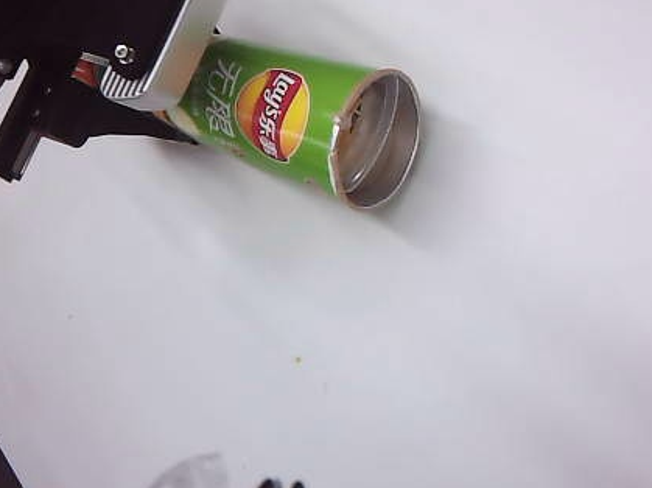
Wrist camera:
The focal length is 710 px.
Input: depth from camera for point (630,362)
Use mm.
Output: 296 millimeters.
Input: Find the real distance, not the image one, between point (366,95) and point (195,372). Use mm.
Output: 186 millimeters.
Input: What is the distance between the camera and point (229,135)? Use mm.
Output: 351 millimeters.
Input: Tell me the distance from the camera to point (195,372). Use mm.
Output: 403 millimeters.
Input: What's the z-distance of point (529,229) from the camera? Use mm.
Output: 332 millimeters.
Input: Guess how far point (248,205) is from the lens. Use mm.
Output: 417 millimeters.
Input: Calculate the distance from point (529,229) to point (627,366). Use mm.
Output: 75 millimeters.
Input: What's the distance to point (366,95) from the camera position? Use mm.
Output: 320 millimeters.
